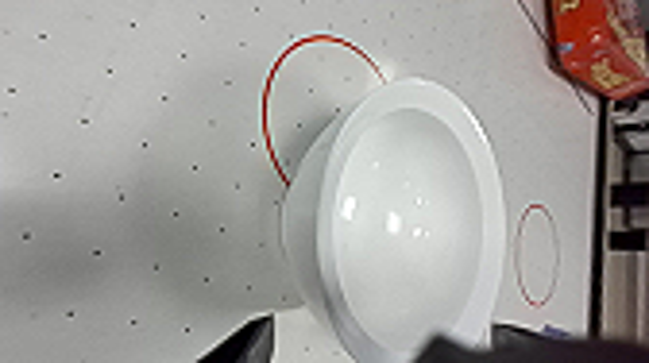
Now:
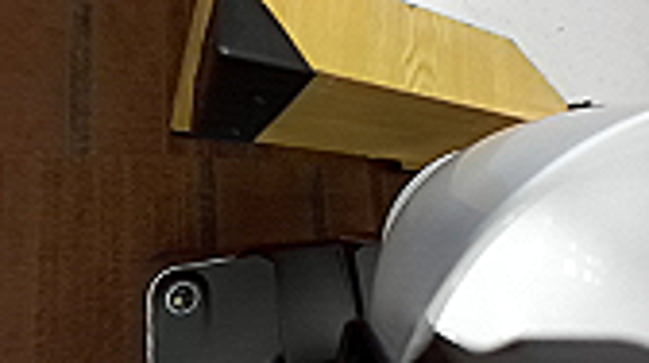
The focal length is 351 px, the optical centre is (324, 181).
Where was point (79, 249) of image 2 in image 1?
out of view
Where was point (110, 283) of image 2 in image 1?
out of view
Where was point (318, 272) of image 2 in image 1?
out of view
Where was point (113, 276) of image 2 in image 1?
out of view
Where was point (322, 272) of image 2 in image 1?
out of view
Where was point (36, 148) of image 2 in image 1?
out of view
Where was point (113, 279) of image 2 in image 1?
out of view
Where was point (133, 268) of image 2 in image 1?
out of view
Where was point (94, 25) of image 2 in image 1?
out of view
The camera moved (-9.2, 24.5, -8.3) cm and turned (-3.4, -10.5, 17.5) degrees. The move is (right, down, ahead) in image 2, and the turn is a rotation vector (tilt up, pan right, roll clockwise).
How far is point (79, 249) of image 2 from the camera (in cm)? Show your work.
In image 1: out of view, so can't triangulate
Depth: about 79.9 cm
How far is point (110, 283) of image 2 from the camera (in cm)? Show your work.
In image 1: out of view, so can't triangulate
Depth: about 81.2 cm
